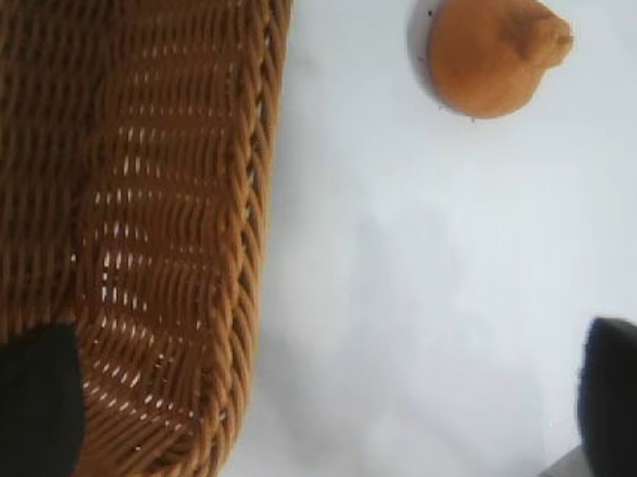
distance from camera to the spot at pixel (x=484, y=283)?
493 millimetres
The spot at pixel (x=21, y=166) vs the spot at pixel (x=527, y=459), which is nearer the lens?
the spot at pixel (x=21, y=166)
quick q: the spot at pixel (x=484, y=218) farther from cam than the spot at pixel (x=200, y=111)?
yes
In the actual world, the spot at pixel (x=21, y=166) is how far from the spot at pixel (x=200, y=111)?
69 millimetres
